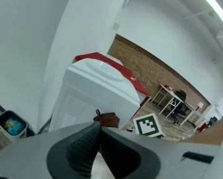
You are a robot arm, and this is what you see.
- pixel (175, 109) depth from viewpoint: 3.179 m
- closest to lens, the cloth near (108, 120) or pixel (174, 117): the cloth near (108, 120)
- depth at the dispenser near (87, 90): 0.286 m
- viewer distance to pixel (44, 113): 0.615 m
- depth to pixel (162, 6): 2.017 m
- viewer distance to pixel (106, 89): 0.285 m
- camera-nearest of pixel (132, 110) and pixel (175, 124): pixel (132, 110)
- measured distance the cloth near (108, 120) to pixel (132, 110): 0.087 m
